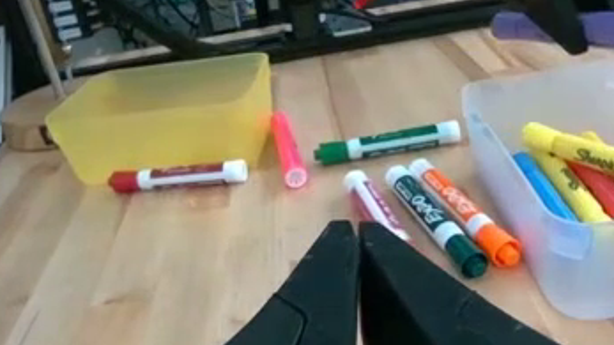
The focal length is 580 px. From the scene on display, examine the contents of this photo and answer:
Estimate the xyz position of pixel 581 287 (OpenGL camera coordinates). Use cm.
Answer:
(13.3, -5.6, -28.0)

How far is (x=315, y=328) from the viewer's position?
6.7cm

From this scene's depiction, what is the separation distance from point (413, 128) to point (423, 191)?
0.141 meters

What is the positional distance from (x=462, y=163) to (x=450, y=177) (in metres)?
0.023

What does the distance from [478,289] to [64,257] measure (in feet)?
0.963

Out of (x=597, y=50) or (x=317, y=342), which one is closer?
(x=317, y=342)

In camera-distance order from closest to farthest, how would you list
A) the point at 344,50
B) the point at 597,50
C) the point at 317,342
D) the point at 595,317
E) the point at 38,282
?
the point at 317,342
the point at 595,317
the point at 38,282
the point at 597,50
the point at 344,50

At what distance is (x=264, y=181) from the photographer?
1.573ft

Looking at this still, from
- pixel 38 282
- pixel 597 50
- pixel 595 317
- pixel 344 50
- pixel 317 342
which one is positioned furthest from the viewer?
pixel 344 50

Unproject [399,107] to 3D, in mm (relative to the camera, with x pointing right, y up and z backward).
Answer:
(91, 64, -567)

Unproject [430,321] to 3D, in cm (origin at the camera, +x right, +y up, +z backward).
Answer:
(1.5, -1.8, -6.9)

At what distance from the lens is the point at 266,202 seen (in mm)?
447

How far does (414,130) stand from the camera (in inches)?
18.90

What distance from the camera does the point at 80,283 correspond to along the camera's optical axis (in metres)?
0.394

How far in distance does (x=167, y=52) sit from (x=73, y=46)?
0.150m

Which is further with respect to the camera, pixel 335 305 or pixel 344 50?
pixel 344 50

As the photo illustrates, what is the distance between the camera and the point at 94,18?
29.62 inches

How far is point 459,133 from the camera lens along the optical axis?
47.6cm

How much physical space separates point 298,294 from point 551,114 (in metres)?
0.398

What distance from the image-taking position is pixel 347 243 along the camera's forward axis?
95mm

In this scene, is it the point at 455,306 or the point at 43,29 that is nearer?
the point at 455,306

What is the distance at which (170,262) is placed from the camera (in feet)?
1.304

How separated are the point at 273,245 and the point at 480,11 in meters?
0.521
